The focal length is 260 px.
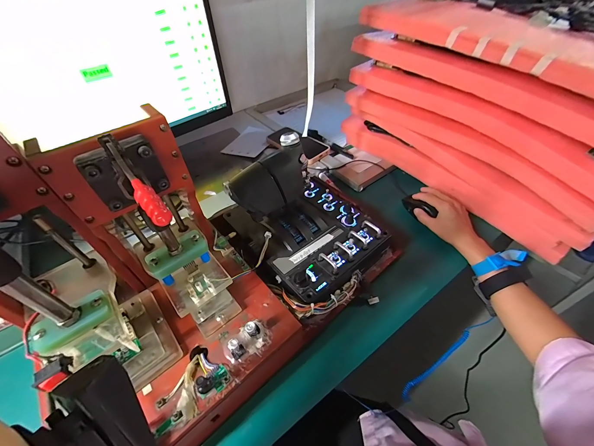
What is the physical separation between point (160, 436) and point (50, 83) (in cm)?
54.6

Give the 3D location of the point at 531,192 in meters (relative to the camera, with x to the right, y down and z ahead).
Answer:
(0.359, -0.047, 0.394)

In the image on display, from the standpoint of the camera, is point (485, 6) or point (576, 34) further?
point (485, 6)

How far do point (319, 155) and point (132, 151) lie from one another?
466 millimetres

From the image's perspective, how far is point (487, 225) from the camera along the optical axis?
0.50m

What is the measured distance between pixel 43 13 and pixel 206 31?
10.34 inches

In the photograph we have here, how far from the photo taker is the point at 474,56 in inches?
14.51

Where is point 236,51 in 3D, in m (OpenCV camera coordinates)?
(-0.180, -0.512, 0.771)

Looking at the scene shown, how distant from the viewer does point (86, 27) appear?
0.42 meters

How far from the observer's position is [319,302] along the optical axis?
33.0 centimetres

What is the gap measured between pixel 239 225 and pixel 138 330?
204 mm

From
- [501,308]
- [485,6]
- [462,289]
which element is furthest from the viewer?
[462,289]

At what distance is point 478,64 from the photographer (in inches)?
14.50

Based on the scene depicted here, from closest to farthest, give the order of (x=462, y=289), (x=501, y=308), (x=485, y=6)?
(x=501, y=308) < (x=485, y=6) < (x=462, y=289)

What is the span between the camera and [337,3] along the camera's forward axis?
34.08 inches

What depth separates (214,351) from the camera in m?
0.29

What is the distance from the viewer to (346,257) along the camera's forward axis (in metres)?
0.36

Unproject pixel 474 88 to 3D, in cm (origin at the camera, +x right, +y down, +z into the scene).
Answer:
(26.8, -20.4, 38.9)

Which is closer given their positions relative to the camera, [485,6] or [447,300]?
[485,6]

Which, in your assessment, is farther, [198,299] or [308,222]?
[308,222]

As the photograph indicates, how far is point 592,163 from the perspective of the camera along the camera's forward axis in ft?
1.11

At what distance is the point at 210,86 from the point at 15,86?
334mm

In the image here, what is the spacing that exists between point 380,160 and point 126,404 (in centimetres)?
62.6
